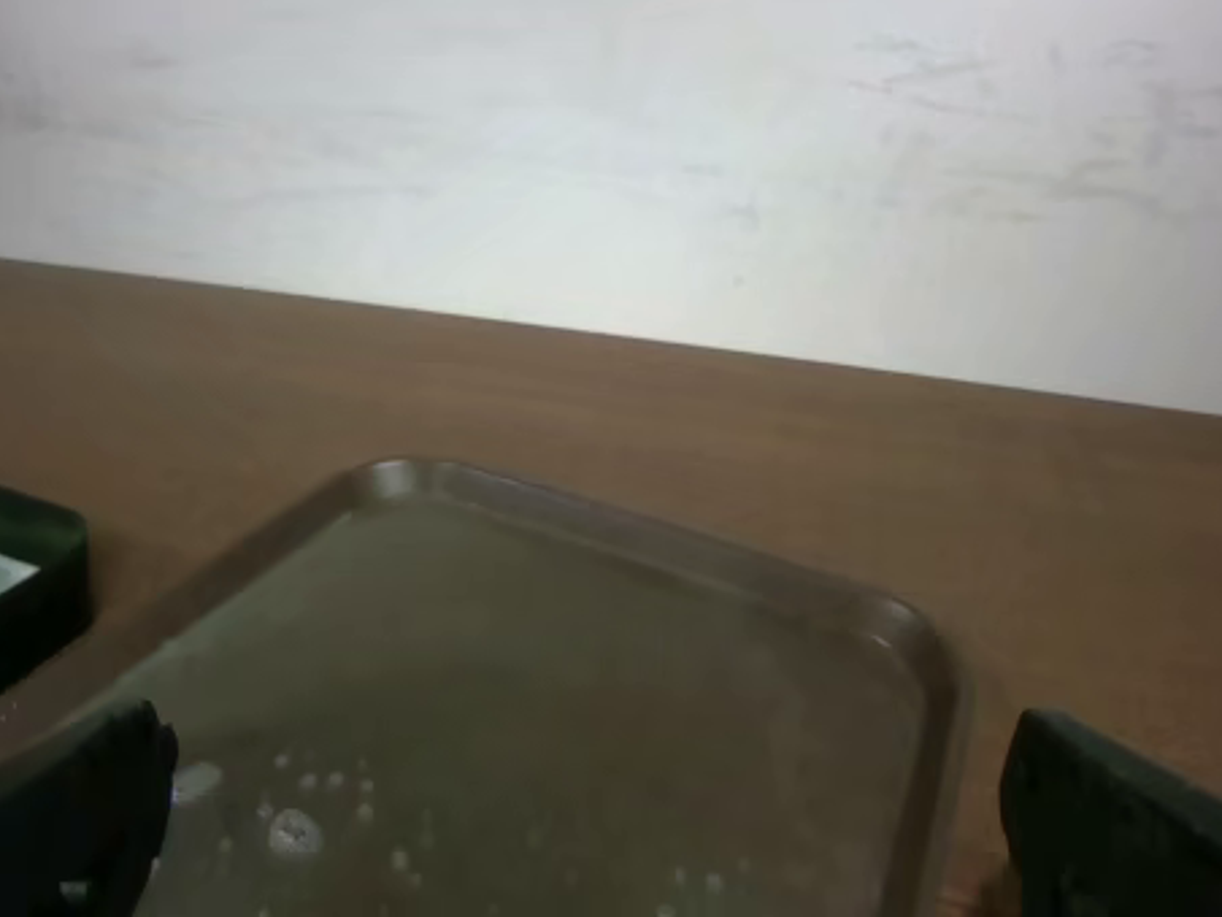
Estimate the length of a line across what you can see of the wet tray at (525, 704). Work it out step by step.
True size ≈ 31.9 cm
Edge pixels: (114, 688), (963, 688)
Size in the image = 963 - 114 = 849 px
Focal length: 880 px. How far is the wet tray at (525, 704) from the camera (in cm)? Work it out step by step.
Distance from the camera = focal length × true size / size in the image = 880 × 31.9 / 849 = 33.1 cm
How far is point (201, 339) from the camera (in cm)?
62.6
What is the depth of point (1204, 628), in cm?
37.4
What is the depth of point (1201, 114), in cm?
49.0
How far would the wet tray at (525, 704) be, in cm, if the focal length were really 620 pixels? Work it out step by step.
Distance from the camera = focal length × true size / size in the image = 620 × 31.9 / 849 = 23.3 cm
